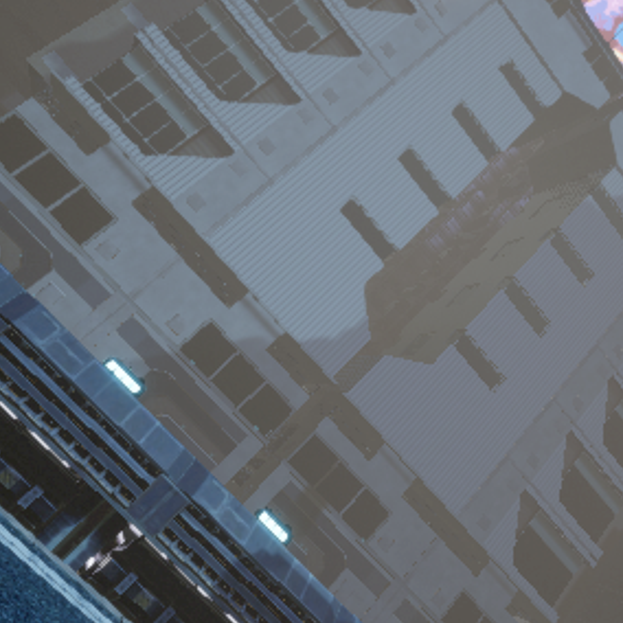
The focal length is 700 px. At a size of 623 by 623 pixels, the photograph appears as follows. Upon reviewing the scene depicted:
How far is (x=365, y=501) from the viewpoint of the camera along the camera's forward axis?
47266 millimetres

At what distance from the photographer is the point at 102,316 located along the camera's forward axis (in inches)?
1692

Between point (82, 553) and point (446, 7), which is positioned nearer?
point (82, 553)

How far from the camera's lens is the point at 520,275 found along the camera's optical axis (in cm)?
5189

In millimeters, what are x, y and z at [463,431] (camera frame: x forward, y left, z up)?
(49473, -11109, -8580)

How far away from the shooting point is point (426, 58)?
50.9 meters

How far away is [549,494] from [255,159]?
3241 centimetres

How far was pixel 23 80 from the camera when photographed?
57.9m

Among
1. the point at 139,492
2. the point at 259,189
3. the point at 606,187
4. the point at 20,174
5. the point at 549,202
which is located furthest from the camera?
the point at 549,202

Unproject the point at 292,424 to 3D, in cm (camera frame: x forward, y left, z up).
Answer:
(5102, 103, -803)

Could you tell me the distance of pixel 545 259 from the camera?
52655 millimetres

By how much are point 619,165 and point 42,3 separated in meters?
47.5

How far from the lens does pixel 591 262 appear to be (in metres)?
54.0

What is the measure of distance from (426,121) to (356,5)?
377 inches

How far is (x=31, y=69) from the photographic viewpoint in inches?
1832

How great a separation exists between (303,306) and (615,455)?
28.7 m

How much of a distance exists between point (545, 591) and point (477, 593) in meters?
6.31

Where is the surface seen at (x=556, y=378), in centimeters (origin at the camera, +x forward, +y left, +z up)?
(5219, -1904, -518)

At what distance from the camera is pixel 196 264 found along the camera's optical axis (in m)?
47.8

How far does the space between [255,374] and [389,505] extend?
42.1 feet

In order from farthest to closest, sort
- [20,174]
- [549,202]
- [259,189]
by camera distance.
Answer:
[549,202]
[259,189]
[20,174]

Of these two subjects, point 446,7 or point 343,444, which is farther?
point 446,7
